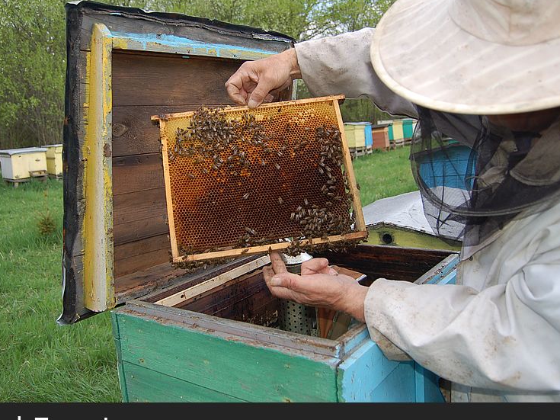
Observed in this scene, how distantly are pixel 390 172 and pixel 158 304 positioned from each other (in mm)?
11973

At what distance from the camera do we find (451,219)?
1.78 m

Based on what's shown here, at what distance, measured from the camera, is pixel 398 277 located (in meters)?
2.78

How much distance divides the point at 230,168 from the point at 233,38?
753 mm

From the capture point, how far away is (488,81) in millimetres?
1278

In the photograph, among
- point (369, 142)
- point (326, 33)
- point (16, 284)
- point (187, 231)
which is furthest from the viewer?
point (326, 33)

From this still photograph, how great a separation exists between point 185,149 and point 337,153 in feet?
2.08

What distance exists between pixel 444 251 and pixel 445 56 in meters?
1.39

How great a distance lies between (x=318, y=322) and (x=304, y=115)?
1.03m

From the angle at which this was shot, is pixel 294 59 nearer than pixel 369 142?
Yes

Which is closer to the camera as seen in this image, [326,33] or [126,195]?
[126,195]

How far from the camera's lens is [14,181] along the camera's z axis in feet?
40.1

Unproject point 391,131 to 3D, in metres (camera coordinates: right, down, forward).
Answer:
(4.38, -3.09, 20.30)

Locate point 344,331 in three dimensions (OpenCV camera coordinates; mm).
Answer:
(305, 570, 2431)

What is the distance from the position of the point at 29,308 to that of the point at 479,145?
457cm

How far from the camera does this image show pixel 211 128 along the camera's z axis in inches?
82.7

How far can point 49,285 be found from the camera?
222 inches

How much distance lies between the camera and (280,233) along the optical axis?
82.8 inches

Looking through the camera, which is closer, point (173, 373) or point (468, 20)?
point (468, 20)

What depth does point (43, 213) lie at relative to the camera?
8.73 m

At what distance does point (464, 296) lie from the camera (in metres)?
1.61

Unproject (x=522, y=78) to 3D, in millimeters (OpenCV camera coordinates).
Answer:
(583, -317, 1244)

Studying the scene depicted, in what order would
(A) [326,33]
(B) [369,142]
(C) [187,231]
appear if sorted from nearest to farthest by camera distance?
(C) [187,231] → (B) [369,142] → (A) [326,33]
